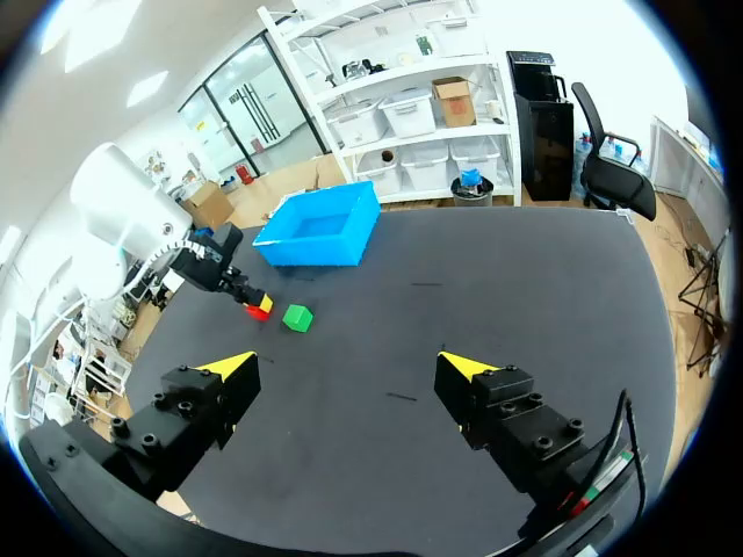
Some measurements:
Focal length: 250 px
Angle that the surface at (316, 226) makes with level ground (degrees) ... 3
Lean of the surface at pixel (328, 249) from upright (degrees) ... 2
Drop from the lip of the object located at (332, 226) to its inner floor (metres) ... 0.07
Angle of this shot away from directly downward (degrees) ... 45
